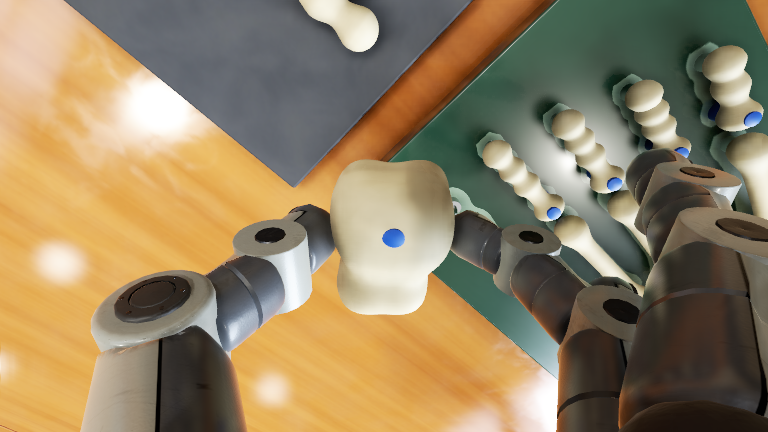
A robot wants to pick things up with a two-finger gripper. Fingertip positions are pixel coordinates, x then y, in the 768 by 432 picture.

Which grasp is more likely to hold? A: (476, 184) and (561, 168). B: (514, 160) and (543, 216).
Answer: A

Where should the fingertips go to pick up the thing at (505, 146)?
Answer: [[493, 193], [541, 153]]

